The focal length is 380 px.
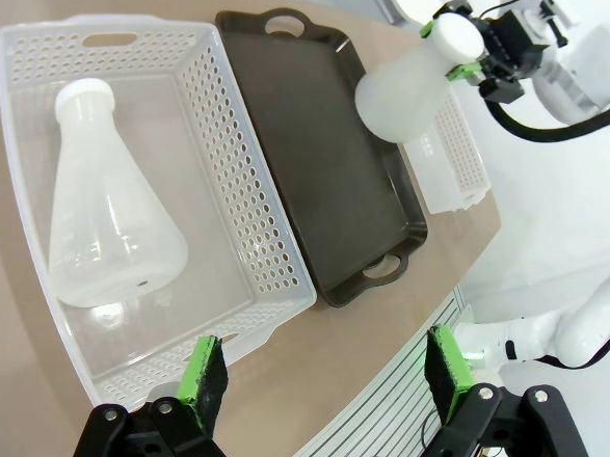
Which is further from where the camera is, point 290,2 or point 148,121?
point 290,2

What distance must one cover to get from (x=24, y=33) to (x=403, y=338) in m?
0.59

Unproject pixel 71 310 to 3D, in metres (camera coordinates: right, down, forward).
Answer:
(-0.188, 0.065, 0.257)

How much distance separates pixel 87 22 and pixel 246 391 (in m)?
0.36

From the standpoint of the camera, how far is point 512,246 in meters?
1.54

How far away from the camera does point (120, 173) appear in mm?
247

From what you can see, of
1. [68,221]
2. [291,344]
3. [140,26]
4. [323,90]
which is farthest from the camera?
[323,90]

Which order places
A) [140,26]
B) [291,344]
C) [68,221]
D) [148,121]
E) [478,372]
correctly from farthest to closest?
[478,372] → [291,344] → [148,121] → [140,26] → [68,221]

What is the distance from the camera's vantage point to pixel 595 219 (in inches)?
49.18

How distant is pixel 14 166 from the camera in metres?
0.19

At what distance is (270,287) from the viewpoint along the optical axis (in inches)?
14.43

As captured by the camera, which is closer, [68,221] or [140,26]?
[68,221]

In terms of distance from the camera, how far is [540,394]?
8.5cm

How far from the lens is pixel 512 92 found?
349mm

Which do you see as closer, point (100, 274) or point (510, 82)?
point (100, 274)

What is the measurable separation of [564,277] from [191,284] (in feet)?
5.53

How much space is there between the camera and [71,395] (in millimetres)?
239

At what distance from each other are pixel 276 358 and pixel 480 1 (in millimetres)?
1523

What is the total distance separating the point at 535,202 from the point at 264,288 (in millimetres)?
1466

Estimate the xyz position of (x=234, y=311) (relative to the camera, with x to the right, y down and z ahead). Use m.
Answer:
(-0.070, 0.082, 0.363)

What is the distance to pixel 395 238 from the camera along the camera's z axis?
1.894ft

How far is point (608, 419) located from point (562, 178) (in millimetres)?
1245

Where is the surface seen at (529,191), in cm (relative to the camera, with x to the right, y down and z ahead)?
(95.4, -16.0, 140.5)
